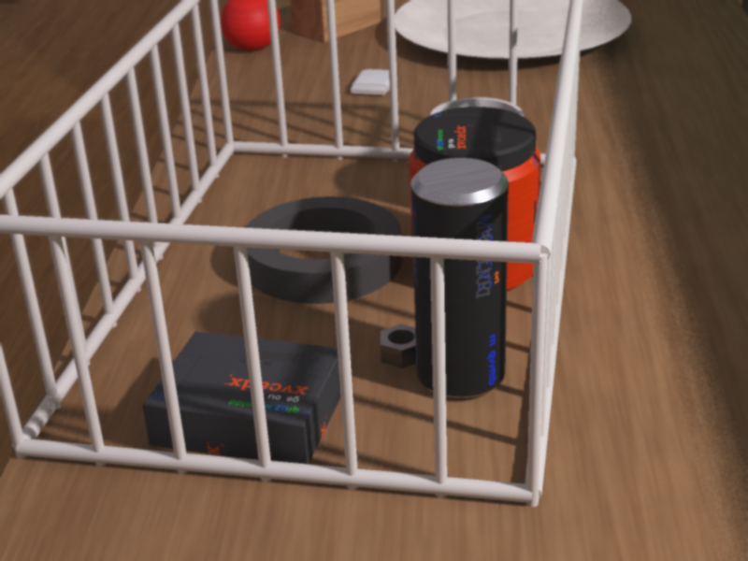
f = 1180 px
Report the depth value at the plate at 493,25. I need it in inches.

approximately 49.1 inches

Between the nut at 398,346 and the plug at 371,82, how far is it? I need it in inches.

approximately 17.7 inches

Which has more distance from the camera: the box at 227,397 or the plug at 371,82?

the plug

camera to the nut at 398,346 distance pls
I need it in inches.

approximately 28.3 inches

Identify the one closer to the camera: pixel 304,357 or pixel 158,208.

pixel 304,357

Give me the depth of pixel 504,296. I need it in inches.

approximately 26.4 inches

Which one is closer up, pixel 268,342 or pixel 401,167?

pixel 268,342

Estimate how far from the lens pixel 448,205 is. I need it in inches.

approximately 24.5 inches

